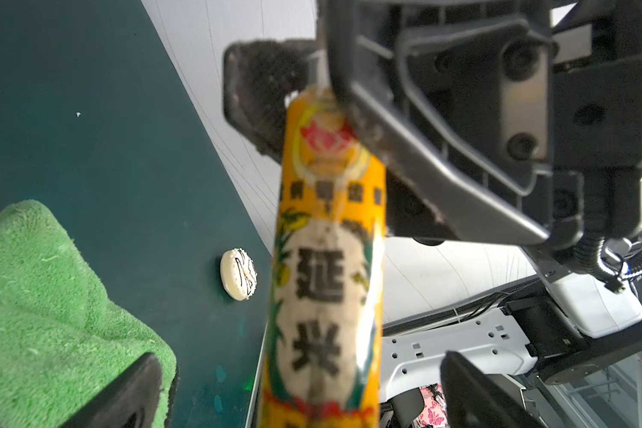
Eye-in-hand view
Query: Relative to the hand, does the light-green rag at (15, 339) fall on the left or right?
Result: left
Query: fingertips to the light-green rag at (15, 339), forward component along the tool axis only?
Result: about 25mm
